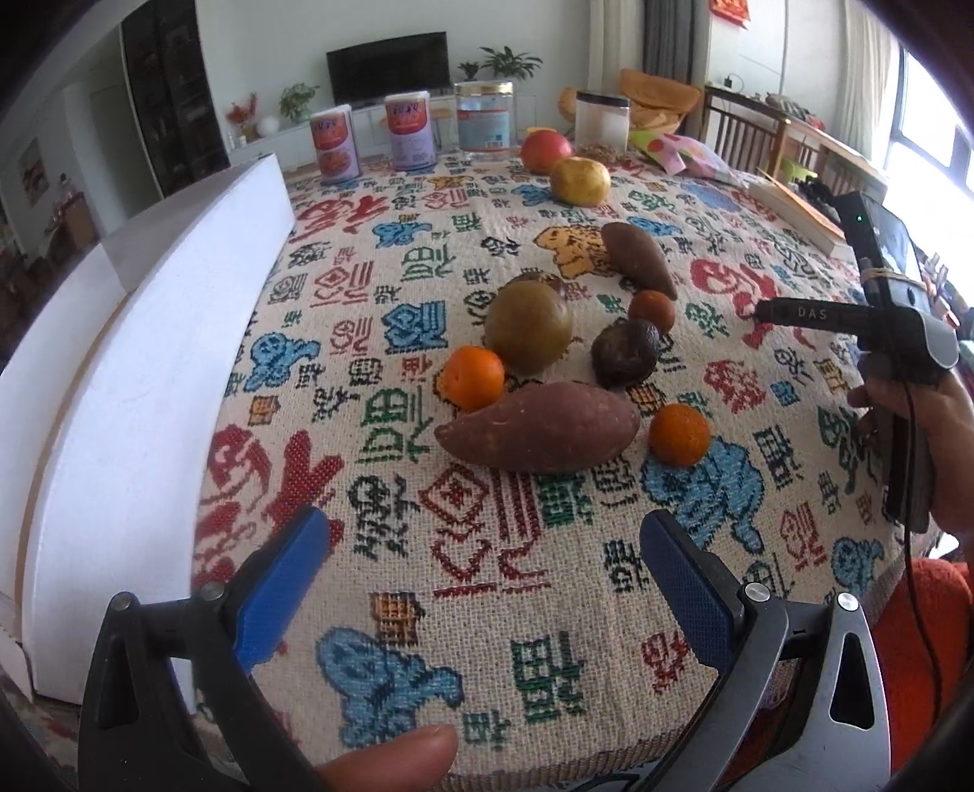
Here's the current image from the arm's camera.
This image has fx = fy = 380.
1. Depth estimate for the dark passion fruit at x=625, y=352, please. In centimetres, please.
Estimated at 19.0 centimetres.
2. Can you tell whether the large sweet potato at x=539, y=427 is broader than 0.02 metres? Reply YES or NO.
YES
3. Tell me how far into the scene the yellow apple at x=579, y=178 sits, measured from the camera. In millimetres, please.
329 millimetres, roughly.
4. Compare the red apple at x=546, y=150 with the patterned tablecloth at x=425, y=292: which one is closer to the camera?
The patterned tablecloth is closer.
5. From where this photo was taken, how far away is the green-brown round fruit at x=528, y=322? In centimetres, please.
It's roughly 18.8 centimetres from the lens.
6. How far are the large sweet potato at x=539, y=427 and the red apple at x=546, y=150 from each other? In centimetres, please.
My estimate is 40.8 centimetres.
